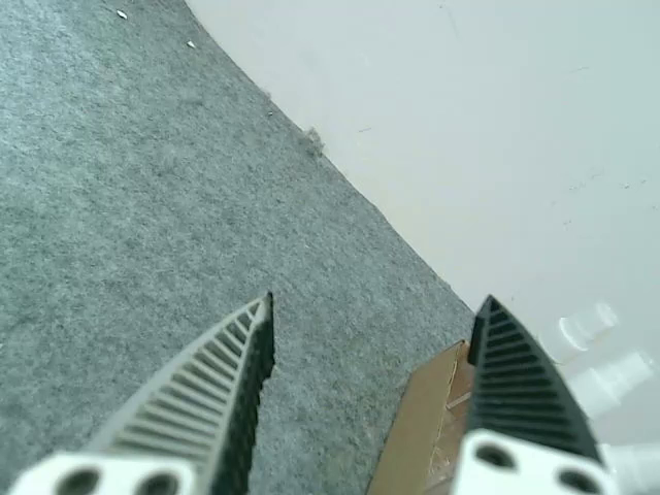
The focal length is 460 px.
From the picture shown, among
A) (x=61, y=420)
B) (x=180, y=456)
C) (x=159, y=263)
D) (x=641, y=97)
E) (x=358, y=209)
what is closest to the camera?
(x=180, y=456)

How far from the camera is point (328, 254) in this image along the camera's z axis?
0.38 meters

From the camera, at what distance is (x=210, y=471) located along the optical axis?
0.233ft

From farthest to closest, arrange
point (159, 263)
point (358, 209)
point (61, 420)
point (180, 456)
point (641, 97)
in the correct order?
point (358, 209) > point (641, 97) > point (159, 263) > point (61, 420) > point (180, 456)

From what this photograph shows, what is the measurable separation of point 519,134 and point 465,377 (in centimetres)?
22.3

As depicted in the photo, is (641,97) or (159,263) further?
(641,97)

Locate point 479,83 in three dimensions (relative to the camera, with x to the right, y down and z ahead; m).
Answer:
(0.133, -0.148, 0.415)

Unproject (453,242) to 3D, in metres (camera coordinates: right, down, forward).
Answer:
(0.127, -0.007, 0.477)

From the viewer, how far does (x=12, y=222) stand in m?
0.23

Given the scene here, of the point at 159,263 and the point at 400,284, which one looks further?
the point at 400,284

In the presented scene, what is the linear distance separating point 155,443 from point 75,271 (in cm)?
18.4

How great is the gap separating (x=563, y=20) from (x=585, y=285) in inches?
9.20

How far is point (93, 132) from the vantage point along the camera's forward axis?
299 mm

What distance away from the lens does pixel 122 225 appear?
266mm

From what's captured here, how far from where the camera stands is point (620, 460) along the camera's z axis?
178 millimetres

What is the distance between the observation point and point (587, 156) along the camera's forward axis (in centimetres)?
40.2

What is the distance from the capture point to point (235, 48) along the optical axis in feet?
1.63

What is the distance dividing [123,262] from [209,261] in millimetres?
54

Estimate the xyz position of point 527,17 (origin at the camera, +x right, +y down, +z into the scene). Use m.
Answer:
(0.163, -0.191, 0.384)

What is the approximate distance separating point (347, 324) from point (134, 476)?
27.6 centimetres

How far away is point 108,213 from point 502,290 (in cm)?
37.1

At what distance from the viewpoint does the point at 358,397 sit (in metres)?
0.30

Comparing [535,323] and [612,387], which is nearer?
[612,387]
